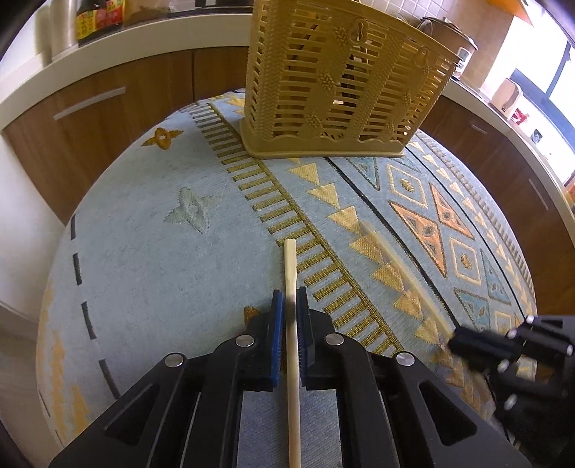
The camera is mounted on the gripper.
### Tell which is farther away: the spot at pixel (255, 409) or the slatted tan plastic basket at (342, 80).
The slatted tan plastic basket at (342, 80).

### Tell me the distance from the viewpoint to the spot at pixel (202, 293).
Roughly 12.7 centimetres.

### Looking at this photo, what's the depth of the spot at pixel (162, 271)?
Roughly 12.8 centimetres.

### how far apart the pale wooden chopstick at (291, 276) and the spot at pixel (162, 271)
Roughly 8.3 centimetres.

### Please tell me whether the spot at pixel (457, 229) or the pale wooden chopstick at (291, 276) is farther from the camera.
The spot at pixel (457, 229).

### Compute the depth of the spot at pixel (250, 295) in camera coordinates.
Roughly 13.2 centimetres.

